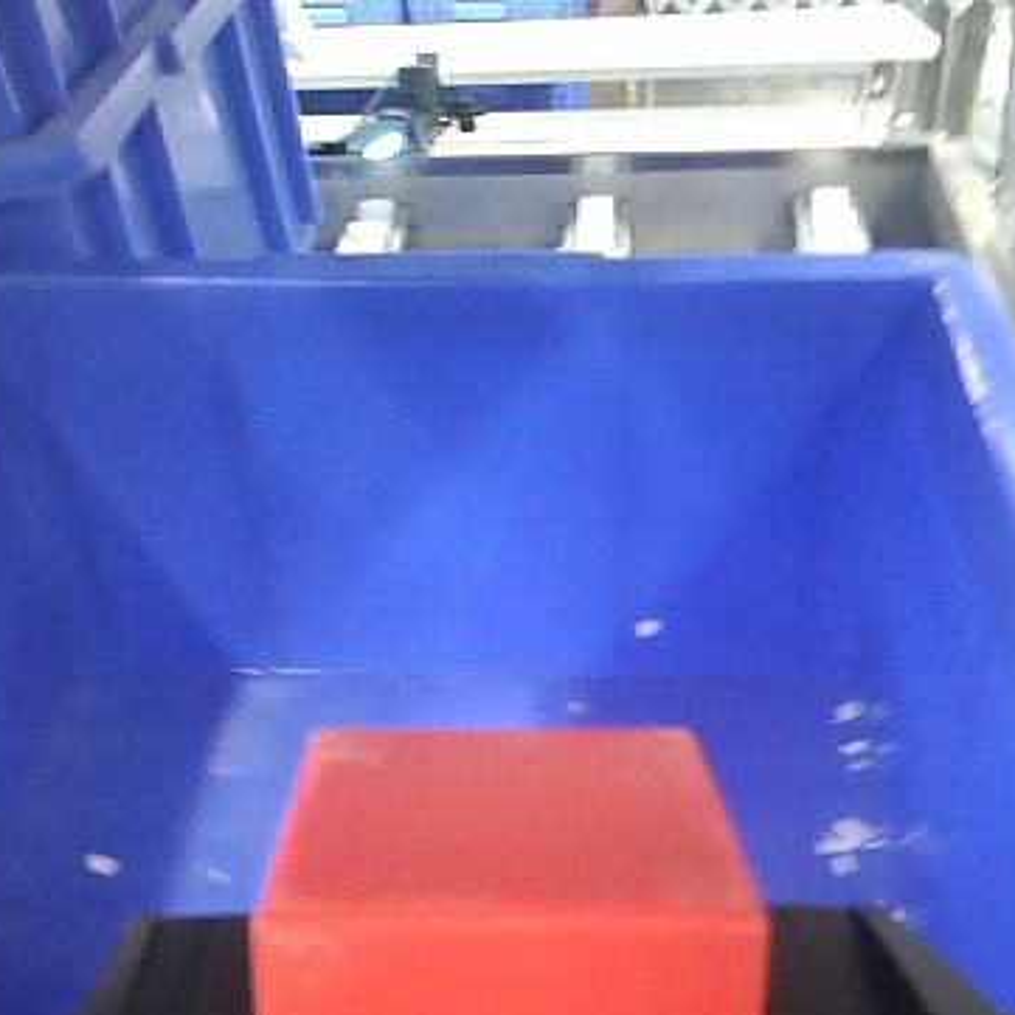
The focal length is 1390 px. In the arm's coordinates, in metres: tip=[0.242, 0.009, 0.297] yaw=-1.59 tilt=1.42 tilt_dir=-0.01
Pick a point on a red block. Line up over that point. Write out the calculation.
Red block: at (510, 929)
Spot straight below the gripper: (499, 975)
Gap right in the image: about 0.002 m
Gap up in the image: about -0.018 m, after correcting for the viewing angle (in raw pixels, the point is above the landing spot)
Image right, in the arm's axes = (cos(yaw), sin(yaw)) = (cos(-1.59), sin(-1.59)) = (-0.019, -1.000)
Image up, in the arm's axes = (-sin(yaw), cos(yaw)) = (1.000, -0.019)
Move = gap right * image right + gap up * image up = 0.002 * (-0.019, -1.000) + (-0.018) * (1.000, -0.019) = (-0.018, -0.002) m
New position = tip + move = (0.242, 0.009) + (-0.018, -0.002) = (0.224, 0.007) m
Length of the move = sqrt((-0.018)^2 + (-0.002)^2) = 0.018 m
Lined up to begin with (within 0.02 m)? 0.018 < 0.02, so yes
